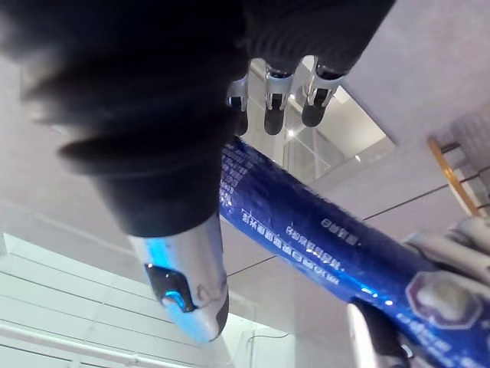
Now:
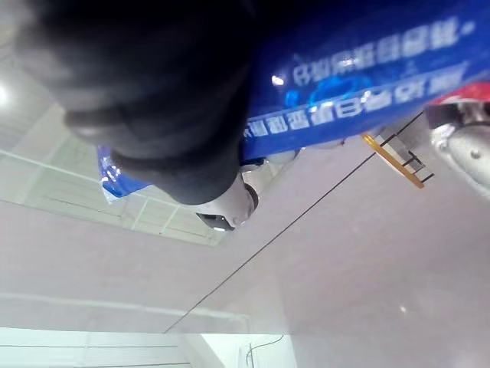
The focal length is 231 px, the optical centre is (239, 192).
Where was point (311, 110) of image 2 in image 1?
moved
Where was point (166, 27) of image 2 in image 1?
on the gripper
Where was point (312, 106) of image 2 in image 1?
moved
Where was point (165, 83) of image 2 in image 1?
moved
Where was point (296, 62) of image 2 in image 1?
moved
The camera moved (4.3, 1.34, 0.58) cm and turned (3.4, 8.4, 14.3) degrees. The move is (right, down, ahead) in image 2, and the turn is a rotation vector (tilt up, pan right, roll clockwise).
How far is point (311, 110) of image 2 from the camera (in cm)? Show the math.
In image 1: it moved, so can't triangulate
Depth ≈ 8.9 cm
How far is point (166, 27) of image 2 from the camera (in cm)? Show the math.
In image 1: it moves with the camera, so can't triangulate
Depth ≈ 4.6 cm
